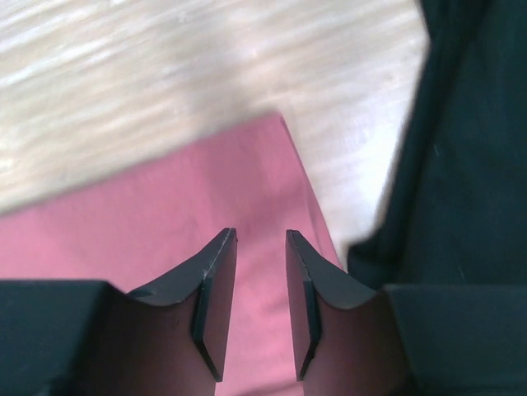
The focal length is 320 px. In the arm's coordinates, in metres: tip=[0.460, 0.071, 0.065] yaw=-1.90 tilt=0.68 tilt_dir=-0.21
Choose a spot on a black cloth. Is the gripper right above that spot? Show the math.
Black cloth: pixel (454, 227)
Where the gripper would land: (268, 210)
Offset right in the picture ≈ 0.095 m
Offset up in the picture ≈ 0.003 m
Picture right, in the arm's axes = (cos(yaw), sin(yaw)) = (cos(-1.90), sin(-1.90)) = (-0.323, -0.946)
Picture up, in the arm's axes = (-sin(yaw), cos(yaw)) = (0.946, -0.323)
Move = offset right × picture right + offset up × picture up = 0.095 × (-0.323, -0.946) + 0.003 × (0.946, -0.323) = (-0.028, -0.091) m
Goal = tip + move = (0.460, 0.071) + (-0.028, -0.091) = (0.432, -0.020) m
Distance to move = √((-0.028)² + (-0.091)²) = 0.095 m
Lined up (within 0.02 m)? 0.095 ≥ 0.02, so no
